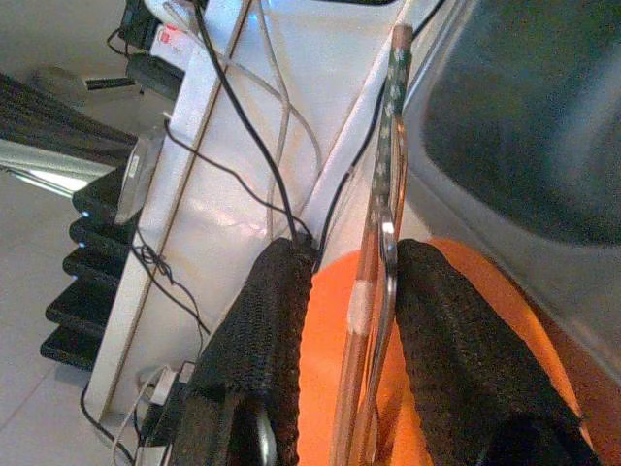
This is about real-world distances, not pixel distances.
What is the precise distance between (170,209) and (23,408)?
47.4 cm

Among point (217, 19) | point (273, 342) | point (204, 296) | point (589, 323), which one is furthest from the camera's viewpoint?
point (204, 296)

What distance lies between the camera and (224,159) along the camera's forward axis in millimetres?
519

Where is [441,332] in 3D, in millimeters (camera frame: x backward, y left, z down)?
(-71, -23, 17)

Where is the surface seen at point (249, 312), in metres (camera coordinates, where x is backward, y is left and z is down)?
(-0.071, 0.012, 0.014)

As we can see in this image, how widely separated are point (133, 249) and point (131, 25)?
29.5 centimetres

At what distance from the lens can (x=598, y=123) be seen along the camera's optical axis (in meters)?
0.384

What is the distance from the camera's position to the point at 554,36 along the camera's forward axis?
0.377 meters

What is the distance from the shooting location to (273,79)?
0.468 metres

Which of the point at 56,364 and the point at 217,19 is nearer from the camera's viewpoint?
the point at 217,19

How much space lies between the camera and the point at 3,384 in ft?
2.286

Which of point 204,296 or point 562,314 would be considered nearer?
point 562,314

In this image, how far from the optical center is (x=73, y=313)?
66.2 cm

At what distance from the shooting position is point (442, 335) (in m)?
0.070

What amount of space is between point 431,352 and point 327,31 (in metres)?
0.468

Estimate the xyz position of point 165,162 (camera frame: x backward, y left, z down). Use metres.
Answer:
(-0.504, 0.192, -0.095)

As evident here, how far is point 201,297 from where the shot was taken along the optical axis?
61.1 cm

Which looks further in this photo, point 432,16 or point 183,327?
point 183,327

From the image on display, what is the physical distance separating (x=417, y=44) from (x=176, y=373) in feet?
1.870

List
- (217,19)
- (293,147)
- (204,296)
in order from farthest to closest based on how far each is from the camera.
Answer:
(204,296) > (293,147) > (217,19)

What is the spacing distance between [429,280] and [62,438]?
810 mm

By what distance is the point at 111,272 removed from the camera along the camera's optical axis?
0.647 metres

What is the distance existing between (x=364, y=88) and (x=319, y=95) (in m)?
0.056
